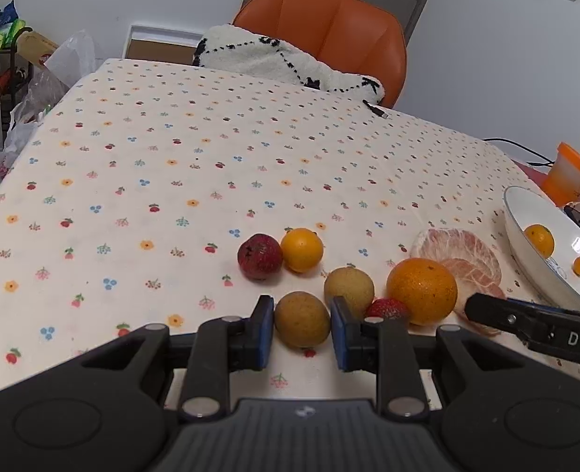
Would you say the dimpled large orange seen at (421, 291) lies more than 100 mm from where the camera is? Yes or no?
Yes
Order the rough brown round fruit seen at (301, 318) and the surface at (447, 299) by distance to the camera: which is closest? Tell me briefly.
That's the rough brown round fruit seen at (301, 318).
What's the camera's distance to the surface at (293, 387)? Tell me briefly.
That's 152 mm.
